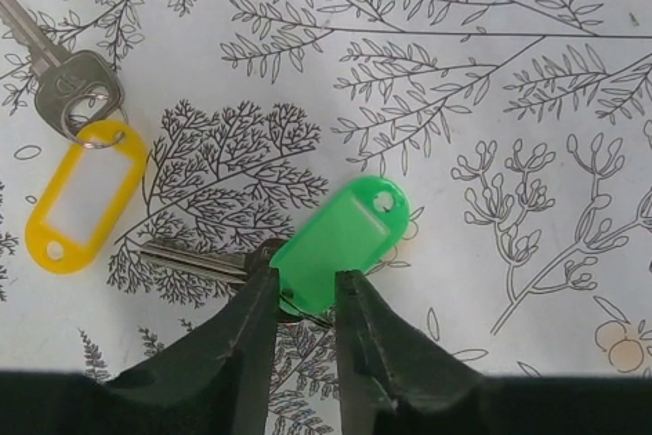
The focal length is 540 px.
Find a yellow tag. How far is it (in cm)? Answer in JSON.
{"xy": [94, 182], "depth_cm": 15.7}
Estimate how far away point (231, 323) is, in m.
0.102
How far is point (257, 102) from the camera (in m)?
0.158
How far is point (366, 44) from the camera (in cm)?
15.8
